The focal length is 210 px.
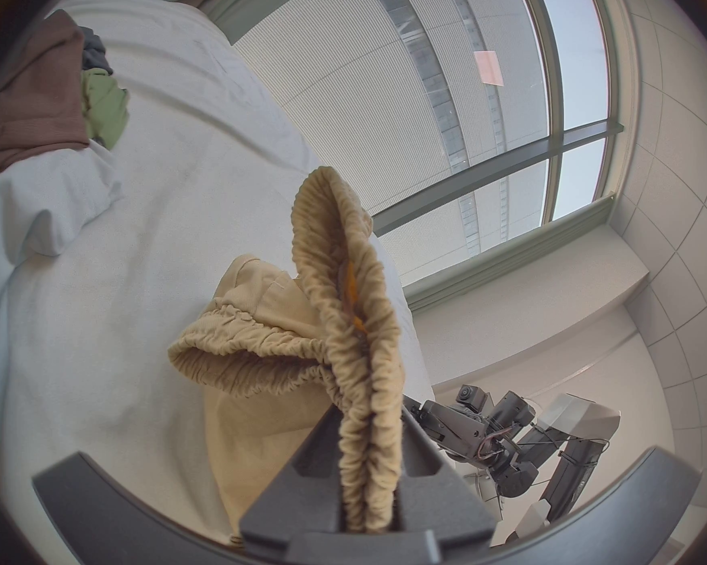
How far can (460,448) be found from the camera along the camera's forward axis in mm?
177

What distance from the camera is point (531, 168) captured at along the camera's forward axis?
1170 millimetres

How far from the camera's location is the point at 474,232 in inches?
61.90

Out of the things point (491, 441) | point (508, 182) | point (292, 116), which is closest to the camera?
point (491, 441)

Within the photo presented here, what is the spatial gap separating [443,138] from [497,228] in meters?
0.947

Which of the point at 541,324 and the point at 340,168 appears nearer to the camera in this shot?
the point at 340,168

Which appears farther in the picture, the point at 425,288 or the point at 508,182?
the point at 425,288

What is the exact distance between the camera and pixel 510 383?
192.0 centimetres

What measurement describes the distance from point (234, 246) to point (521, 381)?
2939 millimetres

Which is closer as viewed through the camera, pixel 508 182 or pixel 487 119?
pixel 487 119

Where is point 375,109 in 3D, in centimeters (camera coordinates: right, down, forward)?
(10.8, -93.2, 92.8)

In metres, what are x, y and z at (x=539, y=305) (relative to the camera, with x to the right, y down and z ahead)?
(1.775, 0.207, 1.555)

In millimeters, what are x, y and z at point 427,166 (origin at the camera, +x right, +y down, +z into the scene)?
(485, -775, 1229)

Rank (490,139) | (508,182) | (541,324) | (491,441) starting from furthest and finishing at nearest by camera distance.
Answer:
(541,324) > (508,182) > (490,139) > (491,441)

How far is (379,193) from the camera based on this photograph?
1.336m

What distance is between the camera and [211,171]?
26.4 centimetres

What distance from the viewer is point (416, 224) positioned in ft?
4.801

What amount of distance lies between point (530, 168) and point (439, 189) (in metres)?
0.810

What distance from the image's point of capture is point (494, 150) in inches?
44.75

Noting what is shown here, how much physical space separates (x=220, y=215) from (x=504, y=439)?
1.707 feet

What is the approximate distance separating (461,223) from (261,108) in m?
1.509

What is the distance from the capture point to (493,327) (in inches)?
66.96

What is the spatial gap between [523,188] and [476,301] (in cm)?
112.8
